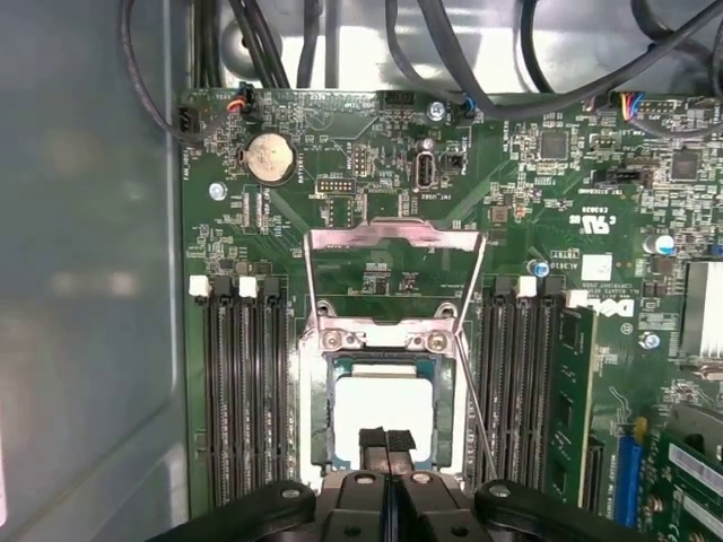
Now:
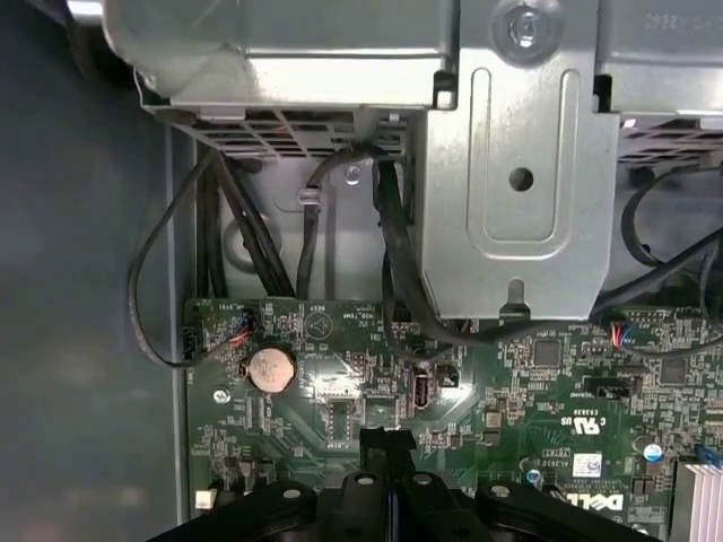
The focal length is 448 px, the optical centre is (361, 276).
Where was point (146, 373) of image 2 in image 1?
[139, 127]
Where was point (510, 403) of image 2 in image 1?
[516, 199]
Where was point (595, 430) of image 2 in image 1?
[605, 230]
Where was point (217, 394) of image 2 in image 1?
[213, 189]
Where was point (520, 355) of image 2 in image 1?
[526, 147]
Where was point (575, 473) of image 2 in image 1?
[584, 276]
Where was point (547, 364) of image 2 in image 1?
[554, 157]
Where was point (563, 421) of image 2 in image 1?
[571, 219]
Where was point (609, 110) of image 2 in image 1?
out of view
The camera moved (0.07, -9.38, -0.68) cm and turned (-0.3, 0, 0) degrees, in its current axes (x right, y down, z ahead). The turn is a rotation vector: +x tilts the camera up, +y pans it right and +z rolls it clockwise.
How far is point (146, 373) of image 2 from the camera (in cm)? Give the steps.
In image 1: (139, 127)
Lens distortion: small
Corrected for the turn = (139, 127) rotated by (0.3, 0, 0) degrees = (139, 124)
Shift in y = 124 - 373 = -249 px
Pixels from centre = 124 - 276 = -152 px
Depth = (focal length · move down - pixels from centre · move ahead) / shift = (448 · (-9.38) - (-152) · (-0.68)) / (-249) = (-4202.24 - 103.36) / (-249) = -4305.6 / (-249) = 17.3 cm
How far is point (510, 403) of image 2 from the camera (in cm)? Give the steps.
In image 1: (516, 199)
Lens distortion: small
Corrected for the turn = (516, 199) rotated by (0.3, 0, 0) degrees = (516, 197)
Shift in y = 197 - 403 = -206 px
Pixels from centre = 197 - 276 = -79 px
Depth = (focal length · move down - pixels from centre · move ahead) / shift = (448 · (-9.38) - (-79) · (-0.68)) / (-206) = (-4202.24 - 53.72) / (-206) = -4255.96 / (-206) = 20.7 cm
